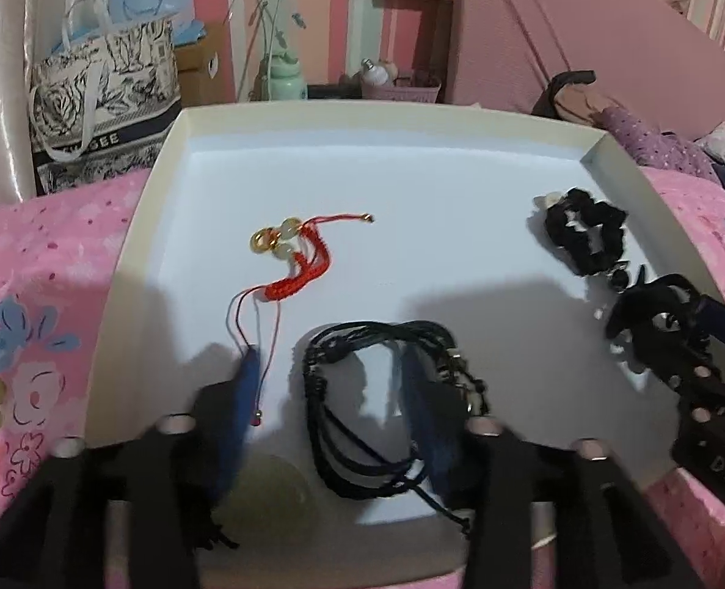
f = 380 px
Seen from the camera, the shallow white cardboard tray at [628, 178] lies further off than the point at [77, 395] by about 11 cm.
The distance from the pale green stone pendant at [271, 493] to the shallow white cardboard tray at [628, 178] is 31 cm.
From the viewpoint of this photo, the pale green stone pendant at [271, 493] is 11 cm away.
